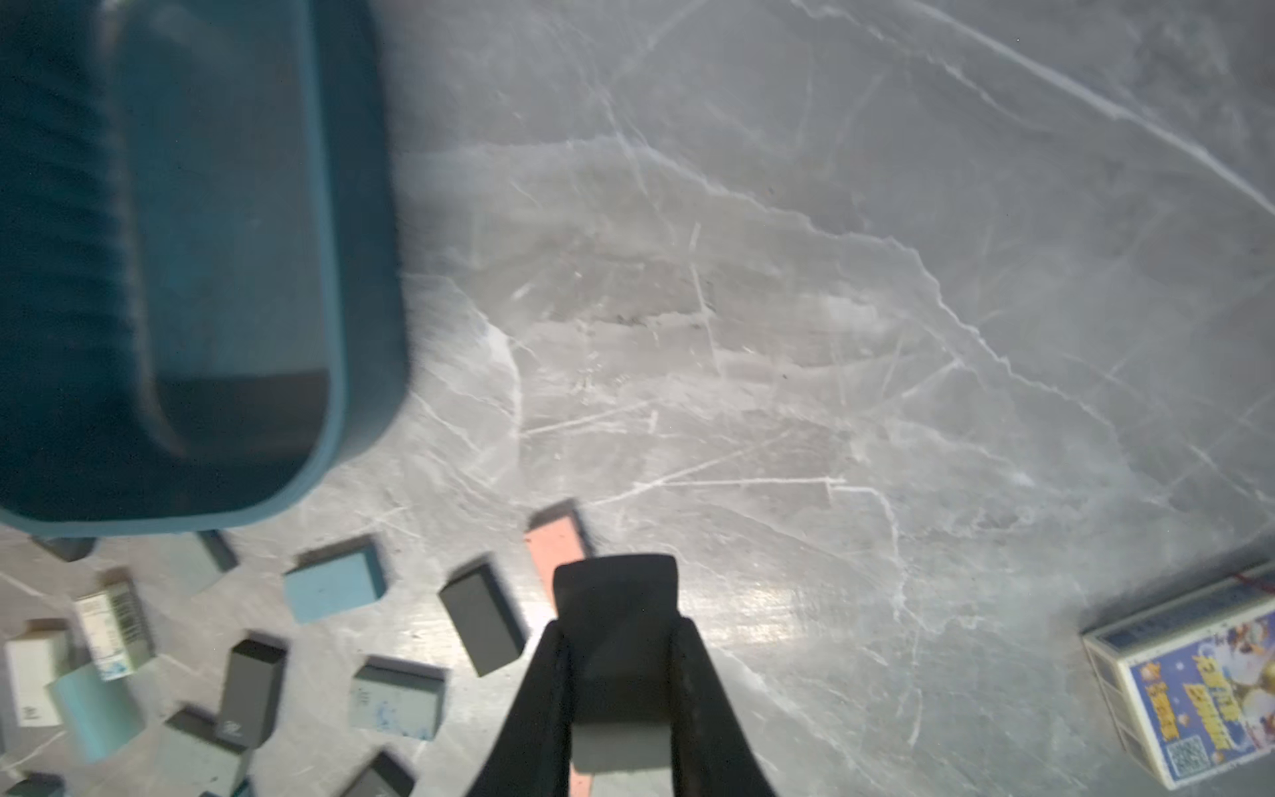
Operator: Set the gripper width for the dark grey eraser at (x=254, y=671): how wide is it (millimetres)? Format: JSON
Robot: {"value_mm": 28}
Operator: how far the small printed box at (x=108, y=612) from the dark grey eraser at (x=254, y=671)
[millimetres] Format: JSON
Robot: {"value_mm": 79}
Operator: The small printed box at (x=108, y=612) is how far from the camera (millimetres)? Format: JSON
Robot: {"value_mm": 226}
